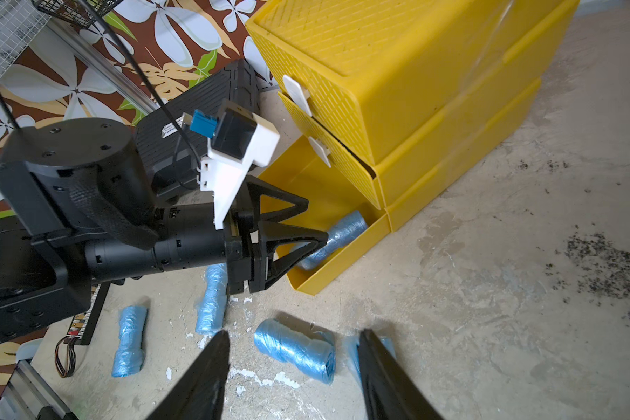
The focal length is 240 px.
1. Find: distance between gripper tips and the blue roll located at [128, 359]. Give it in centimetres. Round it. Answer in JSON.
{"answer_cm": 45}
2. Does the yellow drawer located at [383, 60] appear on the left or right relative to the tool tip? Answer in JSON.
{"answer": "right"}
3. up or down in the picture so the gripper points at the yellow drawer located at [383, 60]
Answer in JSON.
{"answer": "up"}
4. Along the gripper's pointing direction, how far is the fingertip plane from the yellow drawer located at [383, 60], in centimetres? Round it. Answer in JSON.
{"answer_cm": 10}
